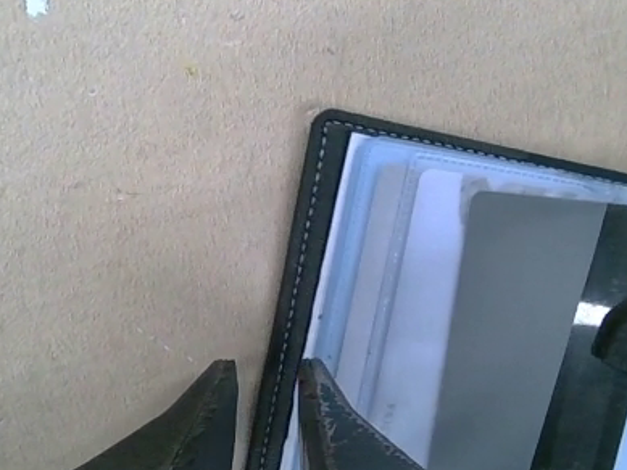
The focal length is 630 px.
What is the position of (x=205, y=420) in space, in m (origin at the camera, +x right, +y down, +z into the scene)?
(-0.017, 0.030, 0.099)

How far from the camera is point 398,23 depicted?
0.538 ft

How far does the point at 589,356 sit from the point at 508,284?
0.034 metres

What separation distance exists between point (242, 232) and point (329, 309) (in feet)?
0.097

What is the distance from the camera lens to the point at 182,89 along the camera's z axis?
0.150 m

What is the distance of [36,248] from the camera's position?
145 millimetres

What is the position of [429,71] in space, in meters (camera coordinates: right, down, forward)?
(0.031, -0.043, 0.168)

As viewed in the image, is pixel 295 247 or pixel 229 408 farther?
pixel 295 247

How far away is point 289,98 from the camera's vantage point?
0.519 feet

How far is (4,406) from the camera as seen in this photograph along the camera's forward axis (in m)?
0.147

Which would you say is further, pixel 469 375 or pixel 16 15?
pixel 469 375

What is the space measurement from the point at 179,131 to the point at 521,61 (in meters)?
0.095

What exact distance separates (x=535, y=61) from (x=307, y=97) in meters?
0.067

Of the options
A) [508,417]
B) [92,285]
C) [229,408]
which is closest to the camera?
[229,408]

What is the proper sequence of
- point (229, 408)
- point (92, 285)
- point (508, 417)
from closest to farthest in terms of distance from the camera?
point (229, 408), point (92, 285), point (508, 417)

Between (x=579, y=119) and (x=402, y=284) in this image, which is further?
(x=579, y=119)

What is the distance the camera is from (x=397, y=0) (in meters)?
0.163

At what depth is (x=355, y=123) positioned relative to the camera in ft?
0.521

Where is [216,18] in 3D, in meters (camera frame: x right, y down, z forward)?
(-0.023, -0.051, 0.151)

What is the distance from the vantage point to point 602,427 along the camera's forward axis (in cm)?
18.0

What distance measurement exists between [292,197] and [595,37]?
0.100 m

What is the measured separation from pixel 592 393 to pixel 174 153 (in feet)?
0.433

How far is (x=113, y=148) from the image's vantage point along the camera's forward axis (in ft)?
0.483
